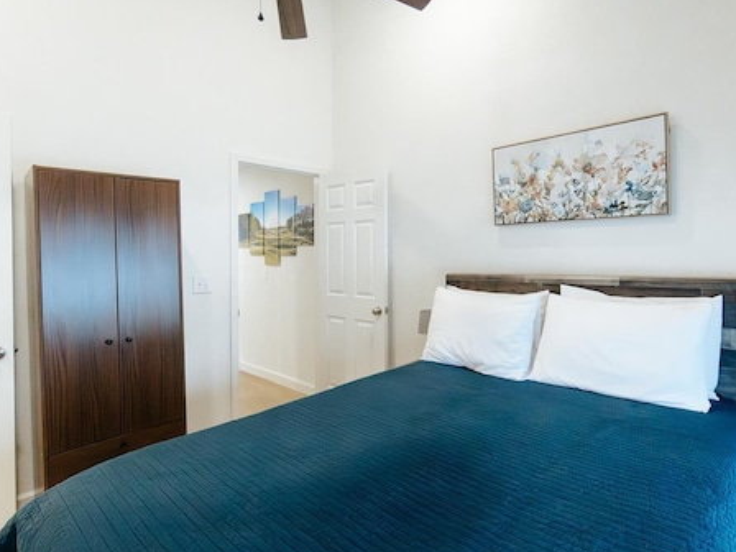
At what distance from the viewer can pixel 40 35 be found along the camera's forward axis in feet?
8.56

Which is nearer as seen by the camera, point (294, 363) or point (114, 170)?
point (114, 170)

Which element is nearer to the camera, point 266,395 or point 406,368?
point 406,368

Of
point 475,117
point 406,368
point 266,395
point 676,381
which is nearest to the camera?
point 676,381

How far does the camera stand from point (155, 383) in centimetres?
276

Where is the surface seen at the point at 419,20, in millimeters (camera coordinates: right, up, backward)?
(404, 1949, -3276)

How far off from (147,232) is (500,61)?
244 centimetres

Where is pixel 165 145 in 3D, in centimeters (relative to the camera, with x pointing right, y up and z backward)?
(-134, 88, -308)

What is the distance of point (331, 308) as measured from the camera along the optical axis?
3.87m

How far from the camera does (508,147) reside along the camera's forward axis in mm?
2801

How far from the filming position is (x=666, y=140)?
6.98ft

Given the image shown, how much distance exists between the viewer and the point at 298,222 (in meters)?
4.54

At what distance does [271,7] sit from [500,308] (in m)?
2.92

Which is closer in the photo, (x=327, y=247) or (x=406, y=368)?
(x=406, y=368)

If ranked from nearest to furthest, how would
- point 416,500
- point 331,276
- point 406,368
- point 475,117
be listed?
1. point 416,500
2. point 406,368
3. point 475,117
4. point 331,276

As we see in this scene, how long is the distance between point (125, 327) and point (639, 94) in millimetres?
3108

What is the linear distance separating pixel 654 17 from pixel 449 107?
1.35 meters

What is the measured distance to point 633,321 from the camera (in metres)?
1.91

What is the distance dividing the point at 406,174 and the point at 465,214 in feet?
2.02

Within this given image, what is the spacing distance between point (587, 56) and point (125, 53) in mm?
2839

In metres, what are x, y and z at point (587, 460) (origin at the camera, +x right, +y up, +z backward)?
(0.70, -0.58, -1.39)

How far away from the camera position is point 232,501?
1245 millimetres

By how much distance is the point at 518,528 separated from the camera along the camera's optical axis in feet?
3.52
